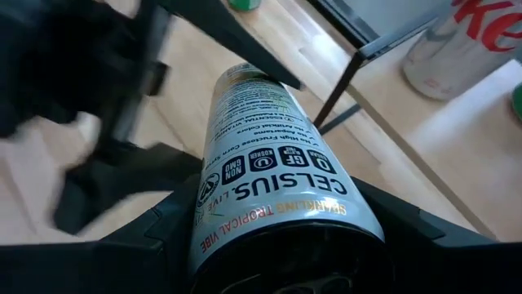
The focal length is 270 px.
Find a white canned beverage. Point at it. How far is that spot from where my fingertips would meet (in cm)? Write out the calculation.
Where the fingertips would meet: at (285, 189), depth: about 10.9 cm
White canned beverage: at (465, 47), depth: about 20.2 cm
Ahead = object depth - fingertip depth = 20.2 - 10.9 = 9.3 cm
Right of the fingertips: about 14.8 cm
Down from the fingertips: about -9.3 cm
Total distance = sqrt(ahead^2 + right^2 + down^2) = sqrt(9.3^2 + 14.8^2 + (-9.3)^2) = 19.8 cm
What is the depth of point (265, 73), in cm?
14.0
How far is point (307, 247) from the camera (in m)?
0.065
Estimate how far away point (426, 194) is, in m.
0.378
